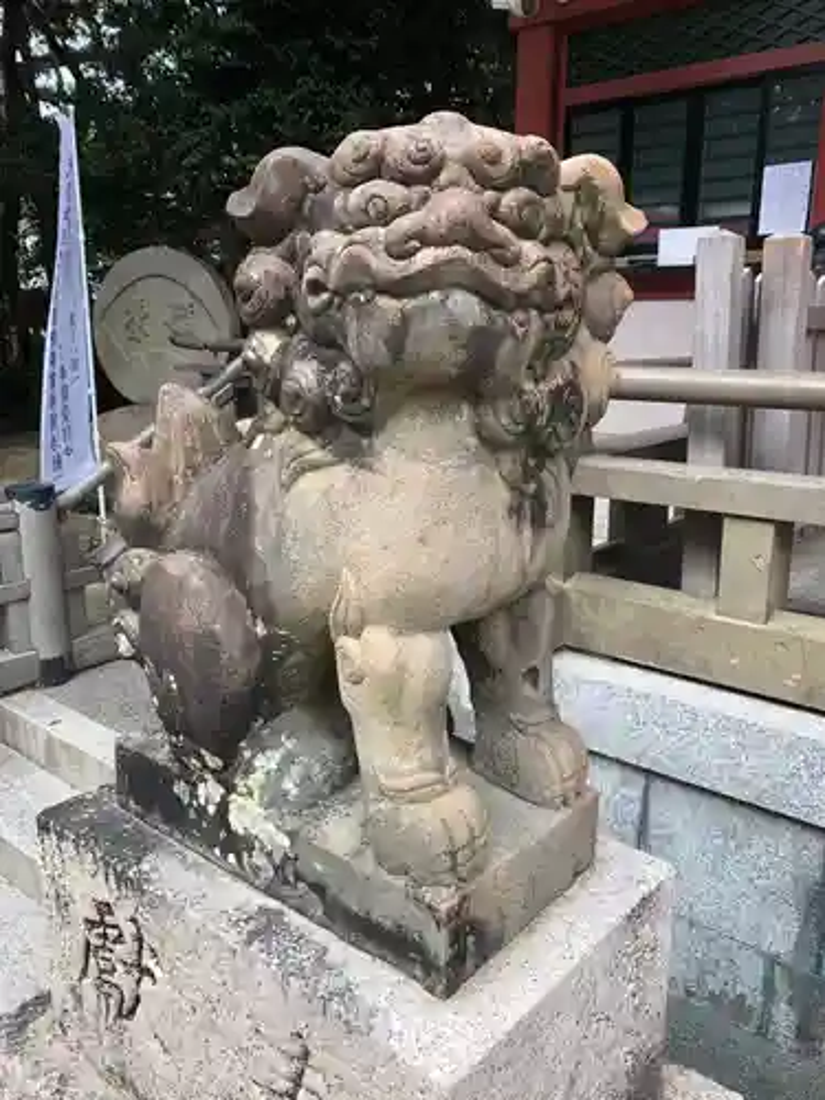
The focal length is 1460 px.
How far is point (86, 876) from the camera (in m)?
2.343
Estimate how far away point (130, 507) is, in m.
2.239
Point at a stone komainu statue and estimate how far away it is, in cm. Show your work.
Pixel: (381, 482)
Edge pixels: (315, 799), (460, 119)
Apparent size = √((460 - 315)² + (799 - 119)²) = 695 px
Physical size ≈ 95.6 cm
Distance from the camera = focal length · physical size / apparent size = 1460 · 95.6 / 695 = 200.8 cm
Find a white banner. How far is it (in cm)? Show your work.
Pixel: (67, 342)
Edge pixels: (67, 487), (71, 113)
Apparent size = √((71 - 67)² + (487 - 113)²) = 374 px
Physical size ≈ 119.2 cm
Distance from the camera = focal length · physical size / apparent size = 1460 · 119.2 / 374 = 465.3 cm
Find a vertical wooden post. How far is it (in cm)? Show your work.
Pixel: (713, 419)
Edge pixels: (700, 595), (722, 229)
Apparent size = √((722 - 700)² + (595 - 229)²) = 367 px
Physical size ≈ 82.7 cm
Distance from the camera = focal length · physical size / apparent size = 1460 · 82.7 / 367 = 329.0 cm
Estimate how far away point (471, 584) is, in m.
2.008
